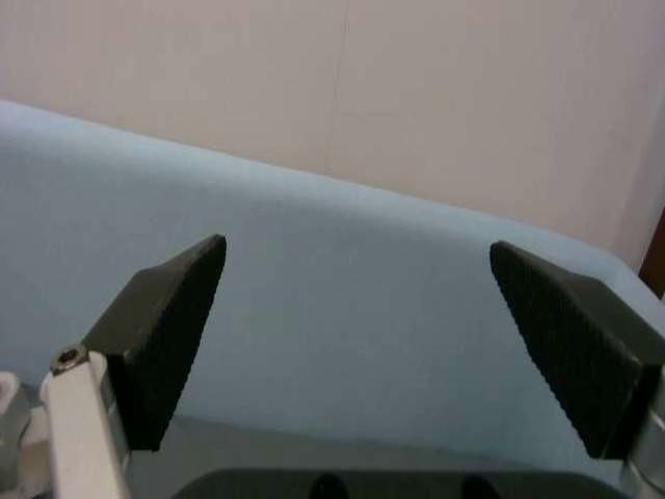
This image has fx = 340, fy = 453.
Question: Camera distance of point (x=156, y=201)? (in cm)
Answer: 28.6

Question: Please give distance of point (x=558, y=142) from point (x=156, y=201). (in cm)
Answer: 46.6

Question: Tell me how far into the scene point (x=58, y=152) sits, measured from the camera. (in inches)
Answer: 11.0

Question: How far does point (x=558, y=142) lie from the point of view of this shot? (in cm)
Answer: 42.7

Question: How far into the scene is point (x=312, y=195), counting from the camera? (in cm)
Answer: 29.8

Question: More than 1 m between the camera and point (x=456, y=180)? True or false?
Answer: false

